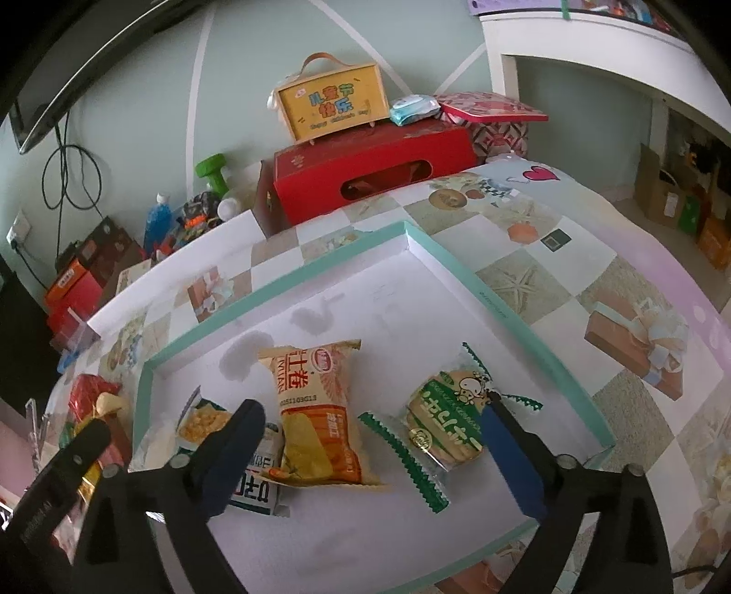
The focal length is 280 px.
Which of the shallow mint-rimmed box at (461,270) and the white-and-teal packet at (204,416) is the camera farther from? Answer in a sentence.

The shallow mint-rimmed box lies farther out.

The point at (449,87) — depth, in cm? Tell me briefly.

49.7 cm.

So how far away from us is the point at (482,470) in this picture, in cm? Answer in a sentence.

It's 12.8 cm away.

